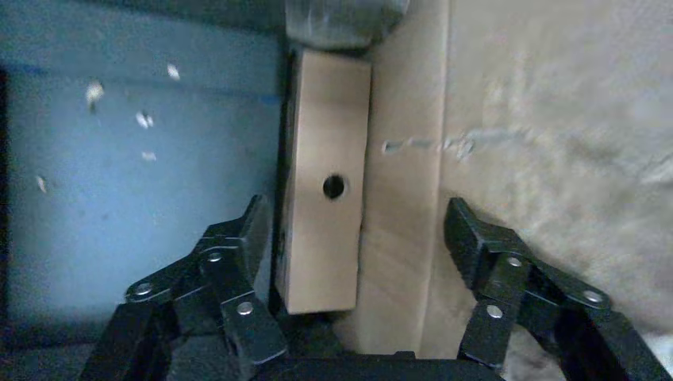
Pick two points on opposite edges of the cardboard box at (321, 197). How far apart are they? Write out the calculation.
Actual size ~ 16.2 cm
Edges: (314, 311), (332, 55)
Apparent size = sqrt((332 - 314)**2 + (311 - 55)**2) = 257 px
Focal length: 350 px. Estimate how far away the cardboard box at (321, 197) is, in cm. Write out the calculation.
Depth = focal length * actual size / apparent size = 350 * 16.2 / 257 = 22.1 cm
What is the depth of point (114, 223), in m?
0.228
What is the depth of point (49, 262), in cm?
22.0
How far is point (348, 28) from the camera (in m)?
0.197
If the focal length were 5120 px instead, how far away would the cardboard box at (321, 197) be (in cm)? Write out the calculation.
Depth = focal length * actual size / apparent size = 5120 * 16.2 / 257 = 322.7 cm
